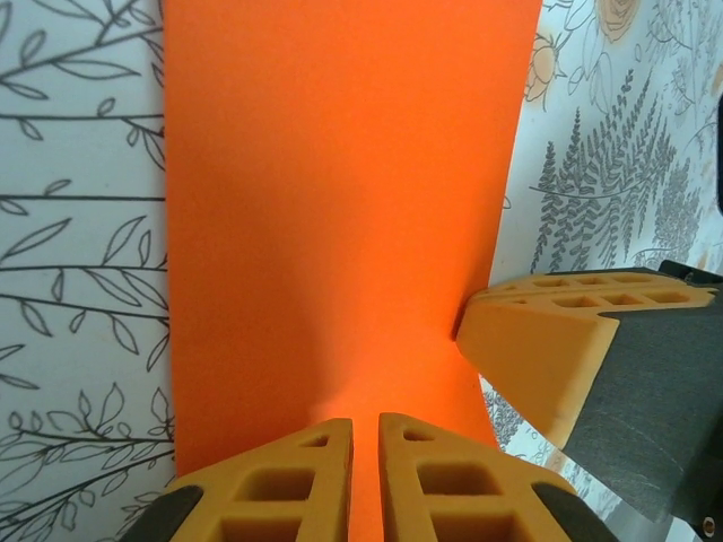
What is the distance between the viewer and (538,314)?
110 millimetres

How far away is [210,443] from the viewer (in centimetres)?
8.2

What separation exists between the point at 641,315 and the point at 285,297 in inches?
3.22

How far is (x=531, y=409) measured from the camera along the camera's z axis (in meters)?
0.112

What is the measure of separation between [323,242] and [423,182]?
3.0 cm

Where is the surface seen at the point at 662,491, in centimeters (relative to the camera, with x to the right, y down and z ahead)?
(7.6, 5.5, 11.0)

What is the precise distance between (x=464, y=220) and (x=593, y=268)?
116 millimetres

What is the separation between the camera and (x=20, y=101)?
5.1 centimetres

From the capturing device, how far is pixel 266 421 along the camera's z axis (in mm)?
90

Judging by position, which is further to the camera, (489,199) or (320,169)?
(489,199)

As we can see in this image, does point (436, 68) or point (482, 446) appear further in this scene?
point (436, 68)

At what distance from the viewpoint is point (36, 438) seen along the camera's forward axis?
0.202 feet

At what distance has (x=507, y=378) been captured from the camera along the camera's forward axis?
117 mm

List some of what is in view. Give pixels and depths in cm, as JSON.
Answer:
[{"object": "sheet", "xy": [339, 203], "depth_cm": 8.7}]

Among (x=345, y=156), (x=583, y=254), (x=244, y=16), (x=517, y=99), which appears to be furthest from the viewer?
(x=583, y=254)

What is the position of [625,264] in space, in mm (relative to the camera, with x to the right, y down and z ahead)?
(143, -3, 234)

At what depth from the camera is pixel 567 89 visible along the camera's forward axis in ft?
0.453
